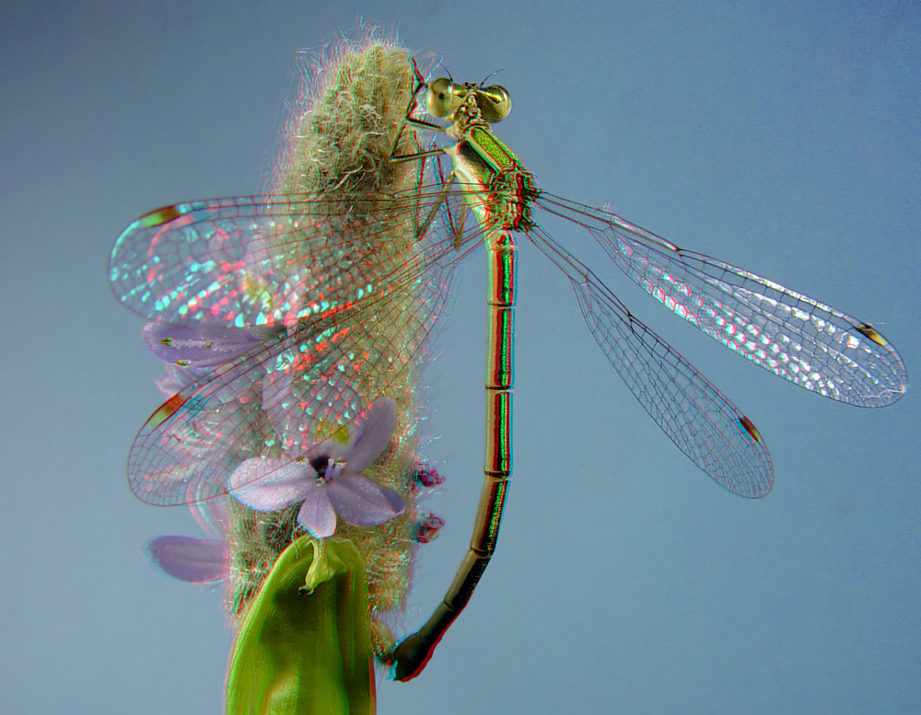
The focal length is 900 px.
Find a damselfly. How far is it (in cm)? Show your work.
Position in the image: (448, 216)
Edge pixels: (122, 299), (901, 360)
Size in the image = √((901 − 122)² + (360 − 299)²) = 781 px
Physical size ≈ 4.0 cm
Distance from the camera = focal length × physical size / size in the image = 900 × 4.0 / 781 = 4.6 cm
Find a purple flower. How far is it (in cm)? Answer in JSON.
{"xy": [326, 478], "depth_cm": 4.3}
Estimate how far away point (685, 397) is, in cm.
5.1
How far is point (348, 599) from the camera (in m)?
0.043
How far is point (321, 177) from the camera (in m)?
0.044
